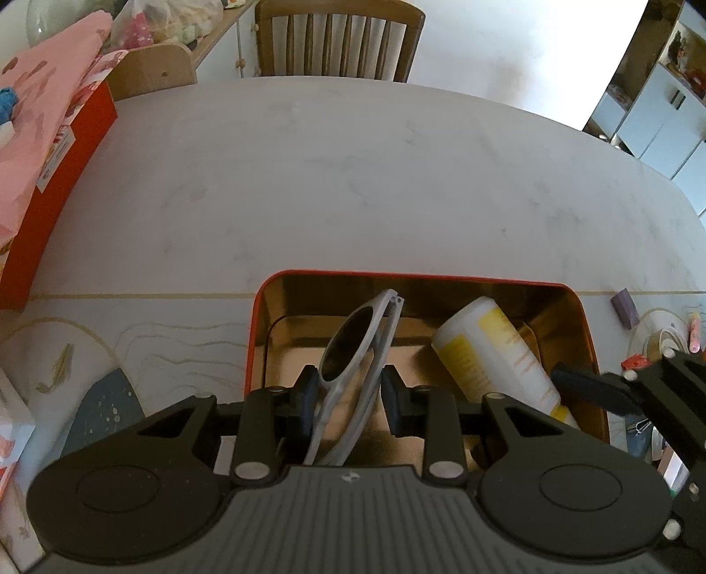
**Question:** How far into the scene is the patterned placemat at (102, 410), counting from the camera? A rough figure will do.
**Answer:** About 6 inches.

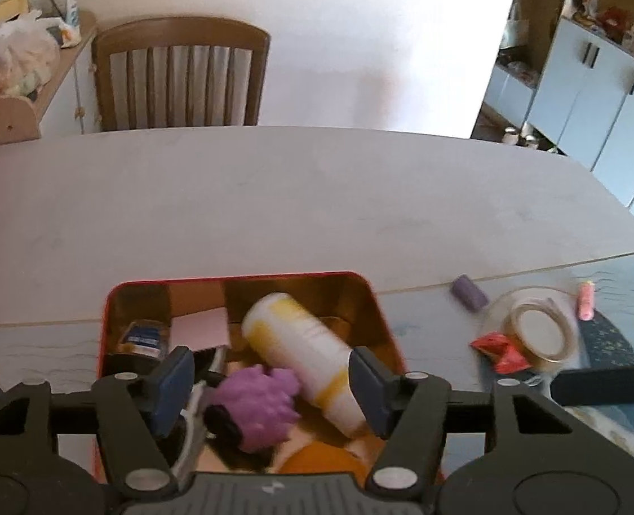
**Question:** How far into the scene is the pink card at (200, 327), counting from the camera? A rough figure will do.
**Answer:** About 11 inches.

